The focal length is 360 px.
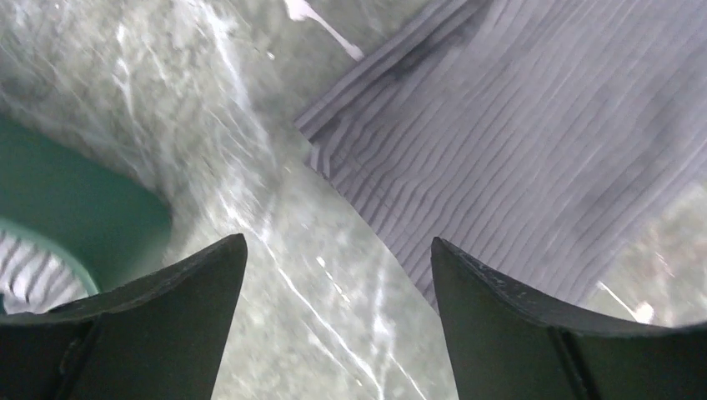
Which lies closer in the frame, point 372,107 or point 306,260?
point 372,107

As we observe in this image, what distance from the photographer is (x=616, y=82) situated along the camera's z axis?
19.0cm

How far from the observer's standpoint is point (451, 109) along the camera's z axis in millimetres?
190

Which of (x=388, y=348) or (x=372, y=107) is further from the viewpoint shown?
(x=388, y=348)

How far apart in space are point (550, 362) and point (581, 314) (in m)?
0.021

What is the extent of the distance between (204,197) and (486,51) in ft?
0.549

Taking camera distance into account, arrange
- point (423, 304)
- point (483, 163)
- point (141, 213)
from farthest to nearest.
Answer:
point (423, 304) > point (483, 163) > point (141, 213)

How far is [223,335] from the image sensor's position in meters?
0.125

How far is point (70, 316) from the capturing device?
0.218 feet

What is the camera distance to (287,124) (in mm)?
188

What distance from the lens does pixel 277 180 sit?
197 mm

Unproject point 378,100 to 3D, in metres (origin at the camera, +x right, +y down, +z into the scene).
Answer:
(0.014, -0.053, 0.187)

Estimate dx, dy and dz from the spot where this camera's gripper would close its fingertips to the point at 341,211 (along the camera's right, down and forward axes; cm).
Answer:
(0.0, -1.2, 5.5)

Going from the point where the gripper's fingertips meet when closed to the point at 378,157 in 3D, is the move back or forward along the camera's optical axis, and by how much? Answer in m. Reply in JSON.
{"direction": "forward", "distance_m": 0.047}

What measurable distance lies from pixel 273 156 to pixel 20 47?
0.417 feet

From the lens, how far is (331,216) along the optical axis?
8.07 inches

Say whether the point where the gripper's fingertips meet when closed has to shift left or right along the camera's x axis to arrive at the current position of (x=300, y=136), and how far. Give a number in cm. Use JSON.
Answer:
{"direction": "left", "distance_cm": 2.1}

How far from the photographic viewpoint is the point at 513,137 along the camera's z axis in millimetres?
196

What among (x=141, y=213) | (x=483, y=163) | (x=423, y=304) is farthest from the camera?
(x=423, y=304)

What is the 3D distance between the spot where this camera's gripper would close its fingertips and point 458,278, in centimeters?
5.4

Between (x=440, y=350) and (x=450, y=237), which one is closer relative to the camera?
(x=450, y=237)

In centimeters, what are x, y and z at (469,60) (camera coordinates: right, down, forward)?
(6.0, -7.2, 18.3)

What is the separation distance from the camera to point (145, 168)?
7.49 inches

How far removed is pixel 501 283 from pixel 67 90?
213 mm

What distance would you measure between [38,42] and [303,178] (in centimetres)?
14.0

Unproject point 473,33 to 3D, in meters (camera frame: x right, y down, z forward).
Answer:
(0.060, -0.084, 0.179)

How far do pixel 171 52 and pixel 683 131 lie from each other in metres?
0.278
